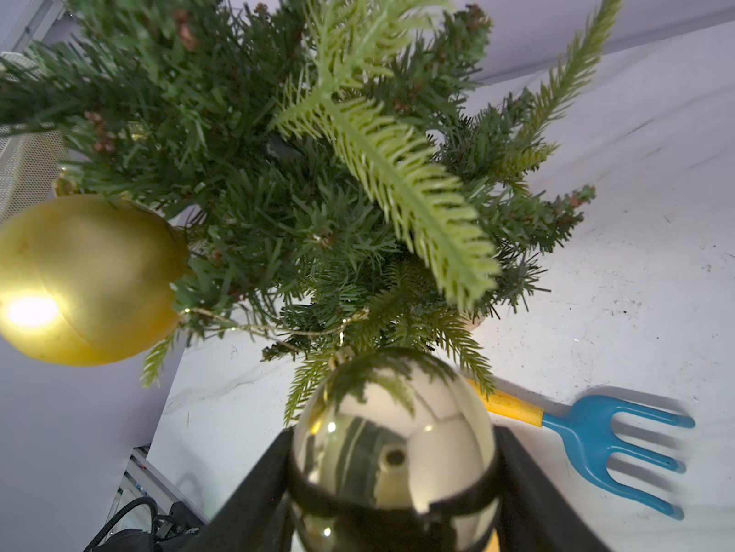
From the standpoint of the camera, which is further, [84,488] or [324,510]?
[84,488]

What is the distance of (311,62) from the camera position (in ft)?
0.338

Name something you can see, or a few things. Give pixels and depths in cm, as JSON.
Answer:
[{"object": "shiny gold ornament", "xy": [394, 421], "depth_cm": 7.4}]

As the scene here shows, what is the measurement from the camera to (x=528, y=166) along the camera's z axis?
155mm

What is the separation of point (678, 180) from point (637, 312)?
13.9cm

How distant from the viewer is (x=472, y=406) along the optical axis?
8.1 centimetres

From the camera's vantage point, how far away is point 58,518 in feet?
2.108

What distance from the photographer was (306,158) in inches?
5.60

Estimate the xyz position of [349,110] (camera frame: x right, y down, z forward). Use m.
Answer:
(-0.005, -0.045, 0.091)

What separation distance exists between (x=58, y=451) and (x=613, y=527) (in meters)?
0.877

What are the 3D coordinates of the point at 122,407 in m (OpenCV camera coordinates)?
(-0.509, 0.256, 0.696)

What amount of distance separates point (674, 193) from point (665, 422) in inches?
8.37

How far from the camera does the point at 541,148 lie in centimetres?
15.1

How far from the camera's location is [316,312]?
0.581 feet

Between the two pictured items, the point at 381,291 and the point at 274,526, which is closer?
the point at 274,526

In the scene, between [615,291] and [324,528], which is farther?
[615,291]

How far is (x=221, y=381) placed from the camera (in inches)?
24.39

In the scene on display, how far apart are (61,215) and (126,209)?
0.057 ft
